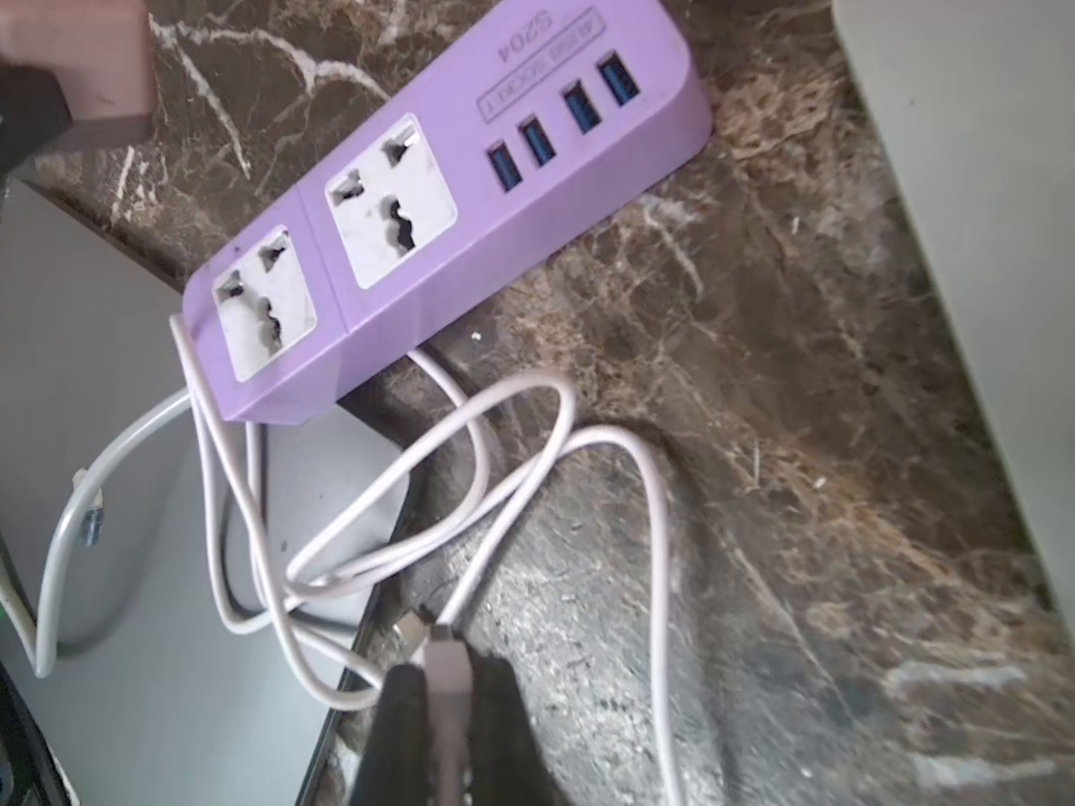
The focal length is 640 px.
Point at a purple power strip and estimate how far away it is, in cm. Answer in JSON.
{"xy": [557, 108], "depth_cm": 15.0}
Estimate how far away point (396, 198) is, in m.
0.17
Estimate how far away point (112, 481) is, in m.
0.28
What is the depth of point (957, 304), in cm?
12.3
